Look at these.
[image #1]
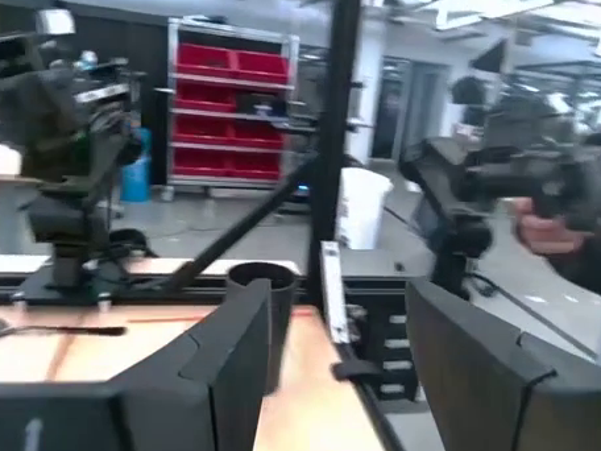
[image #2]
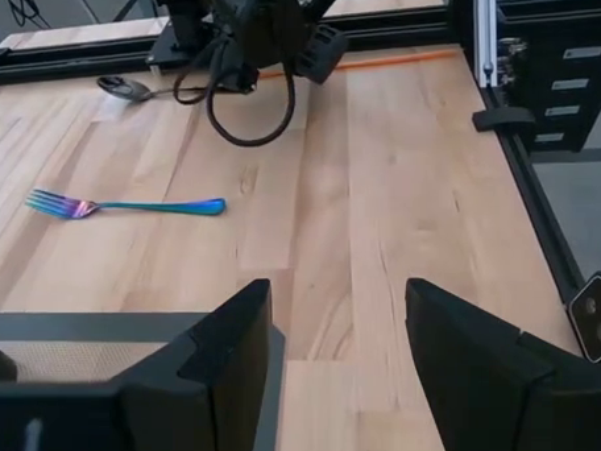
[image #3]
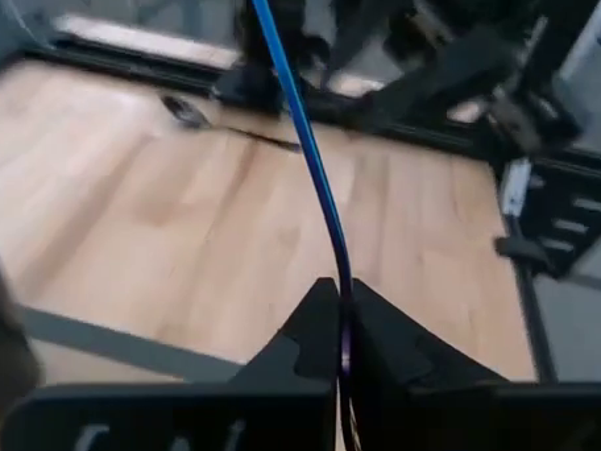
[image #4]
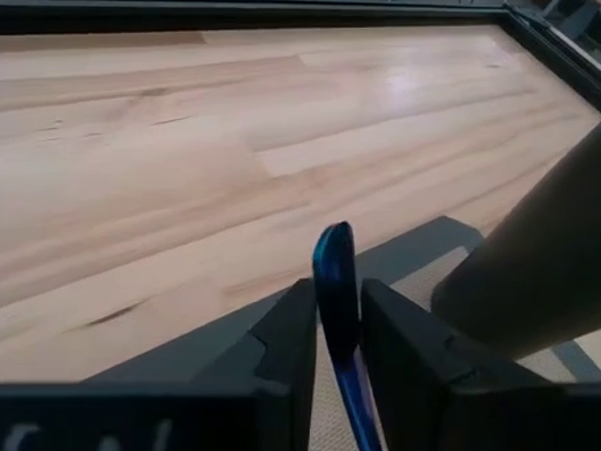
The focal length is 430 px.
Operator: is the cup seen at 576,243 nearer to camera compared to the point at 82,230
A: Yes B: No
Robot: A
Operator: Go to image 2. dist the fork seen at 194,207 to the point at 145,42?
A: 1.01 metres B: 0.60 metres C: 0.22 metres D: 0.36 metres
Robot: D
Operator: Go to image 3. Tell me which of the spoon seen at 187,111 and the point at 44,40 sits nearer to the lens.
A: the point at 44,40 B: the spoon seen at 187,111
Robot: B
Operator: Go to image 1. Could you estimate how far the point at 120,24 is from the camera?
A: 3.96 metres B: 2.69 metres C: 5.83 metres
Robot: A
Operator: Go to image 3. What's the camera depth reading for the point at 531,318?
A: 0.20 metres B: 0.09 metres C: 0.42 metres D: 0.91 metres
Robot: C
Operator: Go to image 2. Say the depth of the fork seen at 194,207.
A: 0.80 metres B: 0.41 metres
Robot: B
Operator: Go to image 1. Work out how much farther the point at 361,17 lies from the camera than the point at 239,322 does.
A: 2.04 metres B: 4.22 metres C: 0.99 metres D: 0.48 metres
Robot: D
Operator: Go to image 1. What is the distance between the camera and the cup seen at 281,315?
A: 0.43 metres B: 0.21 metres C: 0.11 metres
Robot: A
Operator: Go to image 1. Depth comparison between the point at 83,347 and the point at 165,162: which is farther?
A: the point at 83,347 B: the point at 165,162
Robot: B
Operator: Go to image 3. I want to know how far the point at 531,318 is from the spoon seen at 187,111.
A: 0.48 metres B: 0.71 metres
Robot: A
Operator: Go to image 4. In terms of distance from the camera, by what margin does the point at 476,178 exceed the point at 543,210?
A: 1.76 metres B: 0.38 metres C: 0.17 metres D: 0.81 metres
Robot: C
